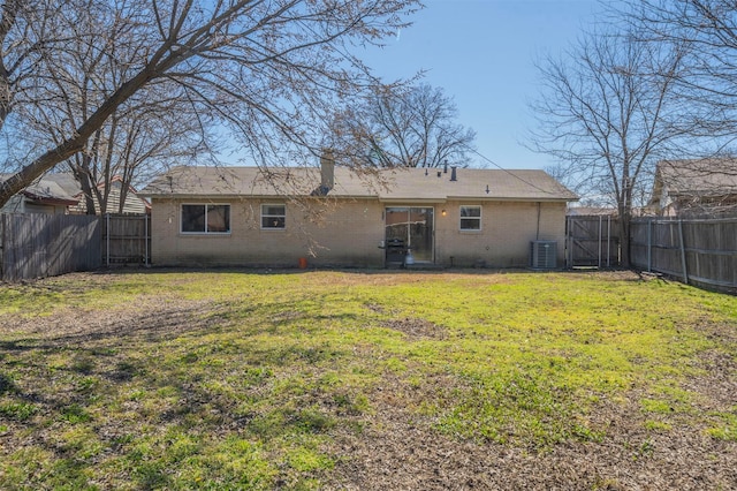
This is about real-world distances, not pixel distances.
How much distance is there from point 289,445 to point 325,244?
45.2 feet

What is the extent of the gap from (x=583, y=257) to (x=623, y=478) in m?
15.8

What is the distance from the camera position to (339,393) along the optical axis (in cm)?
424

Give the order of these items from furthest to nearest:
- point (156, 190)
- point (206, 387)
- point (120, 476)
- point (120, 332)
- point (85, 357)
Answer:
1. point (156, 190)
2. point (120, 332)
3. point (85, 357)
4. point (206, 387)
5. point (120, 476)

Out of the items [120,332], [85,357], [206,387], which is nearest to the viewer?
[206,387]

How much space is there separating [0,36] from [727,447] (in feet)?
26.7

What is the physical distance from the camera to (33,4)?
5.54 metres

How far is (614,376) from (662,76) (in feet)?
12.7

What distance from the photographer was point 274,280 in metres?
12.9

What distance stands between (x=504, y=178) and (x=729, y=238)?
9.37m

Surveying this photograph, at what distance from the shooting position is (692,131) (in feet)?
21.0

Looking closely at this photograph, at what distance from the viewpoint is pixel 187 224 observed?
16.8m

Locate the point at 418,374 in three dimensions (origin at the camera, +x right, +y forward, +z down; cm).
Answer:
(48, 477, 124)

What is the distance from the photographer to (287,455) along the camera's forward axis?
3170mm

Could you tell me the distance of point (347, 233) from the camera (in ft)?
55.5

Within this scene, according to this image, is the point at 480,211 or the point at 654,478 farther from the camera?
the point at 480,211

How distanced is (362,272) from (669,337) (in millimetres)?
9660

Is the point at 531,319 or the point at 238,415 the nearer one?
the point at 238,415

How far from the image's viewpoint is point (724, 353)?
224 inches

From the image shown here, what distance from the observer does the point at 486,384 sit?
14.6 ft

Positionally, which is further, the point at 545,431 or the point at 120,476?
the point at 545,431

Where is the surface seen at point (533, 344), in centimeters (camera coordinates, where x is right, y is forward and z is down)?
(199, 595, 119)

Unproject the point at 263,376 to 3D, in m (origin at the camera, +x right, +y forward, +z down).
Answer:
(-1.01, 4.71, 1.25)
